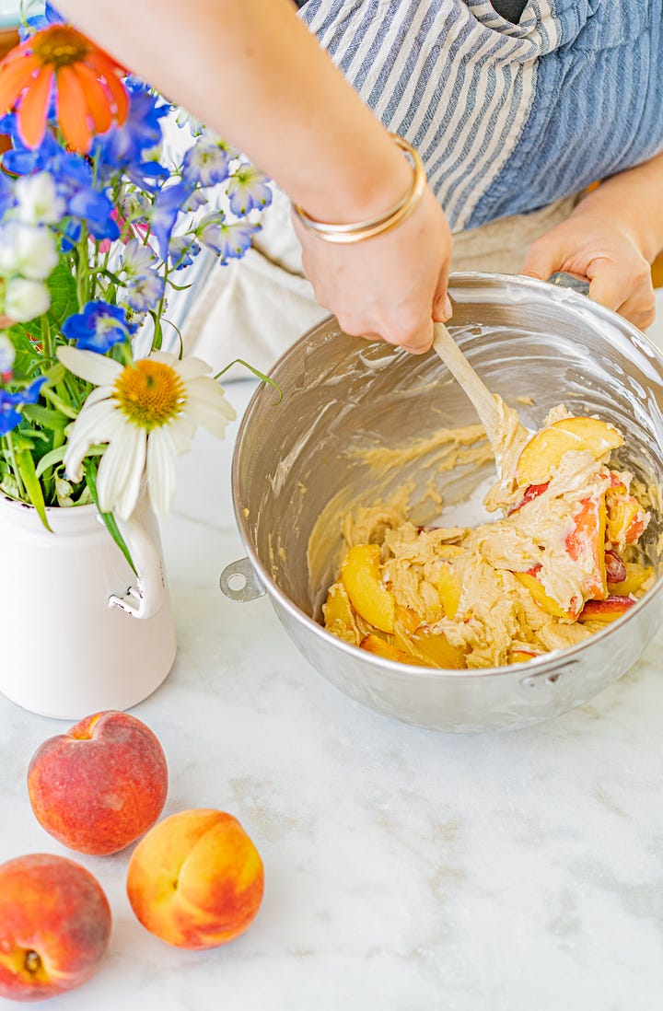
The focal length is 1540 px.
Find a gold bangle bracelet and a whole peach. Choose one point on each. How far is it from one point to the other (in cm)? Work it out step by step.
Gold bangle bracelet: at (380, 219), depth ≈ 73.7 cm
Whole peach: at (99, 783), depth ≈ 77.5 cm
Difference in the image plane ≈ 31.0 cm
Depth difference = 77.5 - 73.7 = 3.8 cm
Total distance = √(difference in the image plane² + depth difference²) = √(31.0² + 3.8²) = 31.2 cm
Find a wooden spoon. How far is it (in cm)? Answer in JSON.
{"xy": [471, 385], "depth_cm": 90.6}
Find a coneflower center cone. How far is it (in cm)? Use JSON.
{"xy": [149, 393], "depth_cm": 69.3}
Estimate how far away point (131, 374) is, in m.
0.69
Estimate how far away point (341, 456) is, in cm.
99.7
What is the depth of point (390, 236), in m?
0.74
